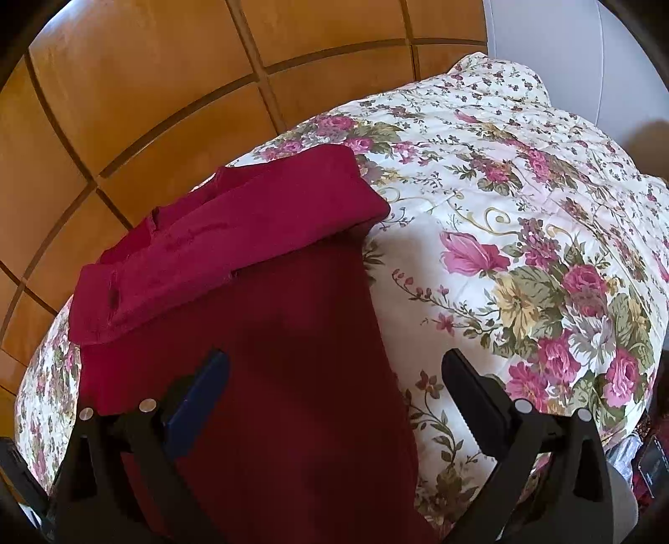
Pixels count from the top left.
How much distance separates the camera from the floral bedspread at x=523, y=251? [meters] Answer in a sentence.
As far as I can tell, the floral bedspread at x=523, y=251 is 0.194 m from the camera.
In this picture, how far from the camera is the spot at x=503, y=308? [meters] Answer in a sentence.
The camera sees the spot at x=503, y=308 at a depth of 0.170 m.
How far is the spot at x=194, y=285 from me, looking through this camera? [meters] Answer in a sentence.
Measured from the camera, the spot at x=194, y=285 is 0.217 m away.
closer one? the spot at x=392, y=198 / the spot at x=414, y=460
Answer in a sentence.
Comparing the spot at x=392, y=198 with the spot at x=414, y=460, the nearer to the camera is the spot at x=414, y=460.
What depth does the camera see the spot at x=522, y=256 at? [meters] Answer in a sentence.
The distance between the lens and the spot at x=522, y=256 is 0.191 m.
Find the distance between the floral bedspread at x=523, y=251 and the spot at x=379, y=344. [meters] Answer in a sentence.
In the real scene, the floral bedspread at x=523, y=251 and the spot at x=379, y=344 are separated by 0.161 m, point to point.
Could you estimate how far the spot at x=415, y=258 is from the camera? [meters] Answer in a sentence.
The estimated depth of the spot at x=415, y=258 from the camera is 0.213 m.
